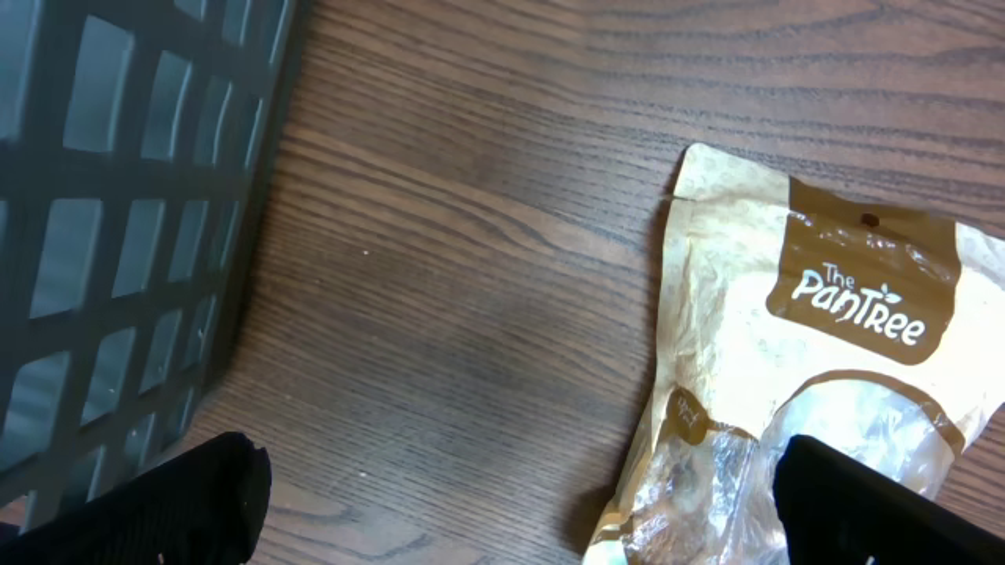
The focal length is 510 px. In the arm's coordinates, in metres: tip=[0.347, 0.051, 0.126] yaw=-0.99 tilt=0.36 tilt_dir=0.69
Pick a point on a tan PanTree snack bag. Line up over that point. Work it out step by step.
Tan PanTree snack bag: at (833, 322)
Spot straight below the gripper: (514, 328)
Gap right in the image ~ 0.122 m
Gap up in the image ~ 0.009 m
Image right, in the arm's axes = (cos(yaw), sin(yaw)) = (cos(-0.99), sin(-0.99)) = (0.549, -0.836)
Image up, in the arm's axes = (-sin(yaw), cos(yaw)) = (0.836, 0.549)
Move = gap right * image right + gap up * image up = 0.122 * (0.549, -0.836) + 0.009 * (0.836, 0.549) = (0.075, -0.097) m
Target = tip + move = (0.347, 0.051) + (0.075, -0.097) = (0.422, -0.046) m
Length of the move = sqrt(0.075**2 + (-0.097)**2) = 0.123 m
Lined up to begin with (within 0.02 m)? 0.123 >= 0.02, so no
